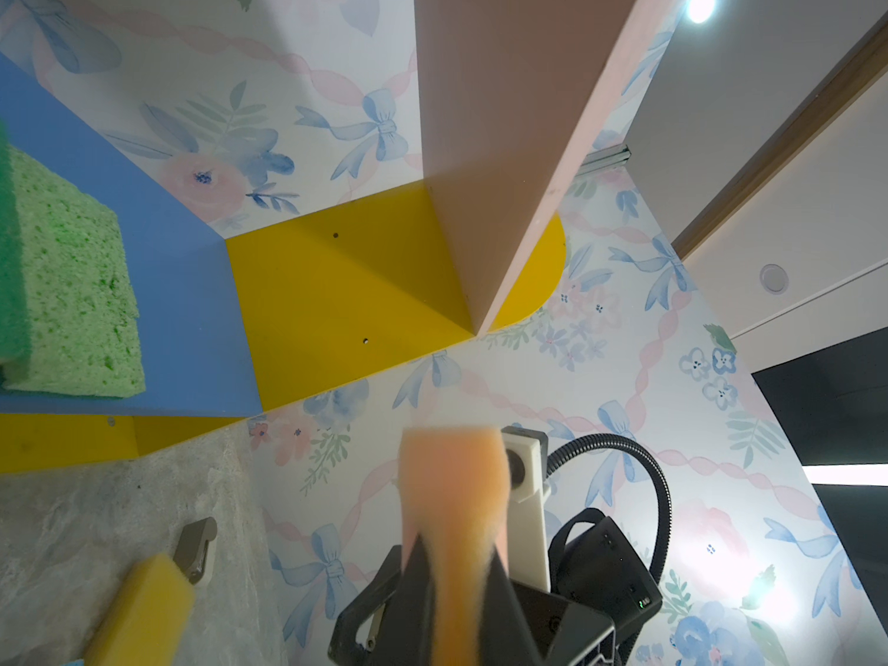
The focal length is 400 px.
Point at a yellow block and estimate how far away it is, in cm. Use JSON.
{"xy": [149, 613], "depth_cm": 35.6}
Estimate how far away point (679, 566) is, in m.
0.690
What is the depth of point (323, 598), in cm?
69.0
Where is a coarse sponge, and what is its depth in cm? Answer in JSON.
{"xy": [82, 360], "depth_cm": 19.9}
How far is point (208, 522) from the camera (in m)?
0.476
